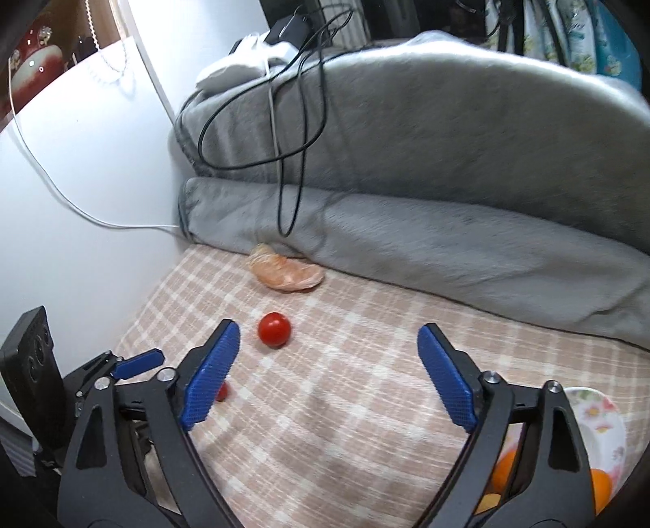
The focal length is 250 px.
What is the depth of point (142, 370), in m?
0.173
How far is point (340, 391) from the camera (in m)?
0.185
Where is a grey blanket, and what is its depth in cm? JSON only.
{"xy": [427, 123], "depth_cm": 16.2}
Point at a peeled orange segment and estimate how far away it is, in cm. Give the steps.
Position in the image: (283, 273)
Edges: (277, 289), (289, 259)
Span in the image = sqrt((289 - 277)^2 + (289 - 259)^2) = 32 px
True span: about 3.6 cm
Depth = focal length * true span / span in the image = 250 * 3.6 / 32 = 28.1 cm
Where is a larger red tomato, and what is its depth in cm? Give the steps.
Position in the image: (274, 329)
Edges: (261, 319), (287, 340)
Span in the image = sqrt((287 - 261)^2 + (340 - 319)^2) = 33 px
True span: about 3.1 cm
Depth = focal length * true span / span in the image = 250 * 3.1 / 33 = 23.5 cm
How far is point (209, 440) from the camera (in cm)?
16.9
